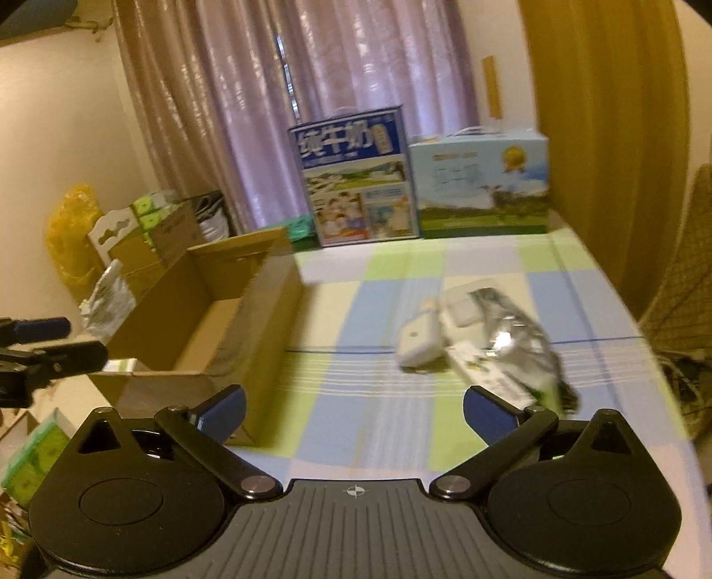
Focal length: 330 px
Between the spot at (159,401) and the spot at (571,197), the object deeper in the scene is the spot at (571,197).
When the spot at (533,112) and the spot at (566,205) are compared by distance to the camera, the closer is the spot at (533,112).
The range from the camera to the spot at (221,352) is 31 cm.
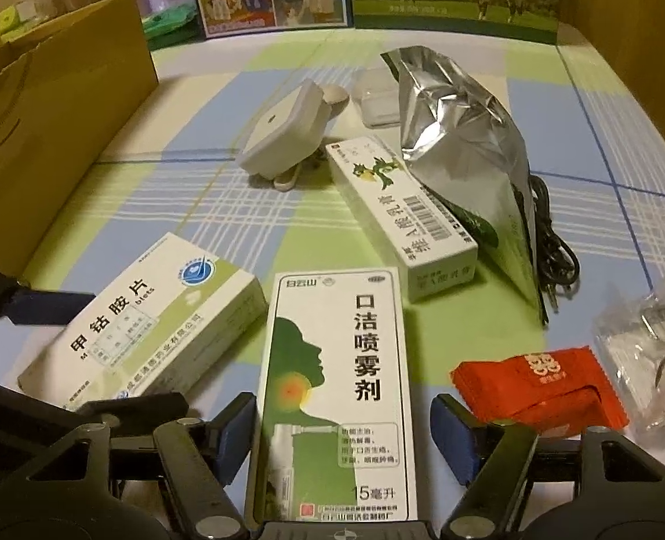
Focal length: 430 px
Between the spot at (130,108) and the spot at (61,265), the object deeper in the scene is the spot at (130,108).
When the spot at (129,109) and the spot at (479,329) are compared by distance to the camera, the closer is the spot at (479,329).
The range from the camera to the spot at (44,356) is 18 cm.
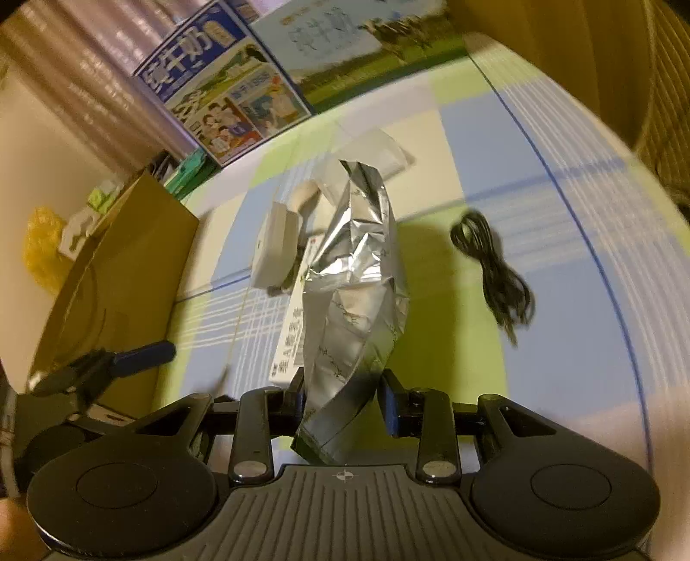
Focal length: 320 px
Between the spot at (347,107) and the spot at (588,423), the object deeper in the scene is the spot at (347,107).
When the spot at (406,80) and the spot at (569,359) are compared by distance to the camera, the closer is the spot at (569,359).
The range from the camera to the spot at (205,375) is 29 cm.
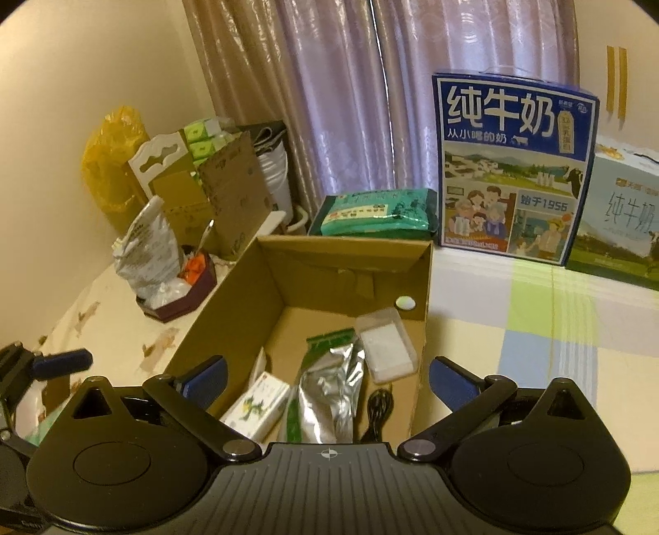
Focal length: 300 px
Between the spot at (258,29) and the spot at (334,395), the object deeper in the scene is the spot at (258,29).
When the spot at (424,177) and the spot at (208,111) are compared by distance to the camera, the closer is the spot at (424,177).
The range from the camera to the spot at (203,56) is 124 cm.
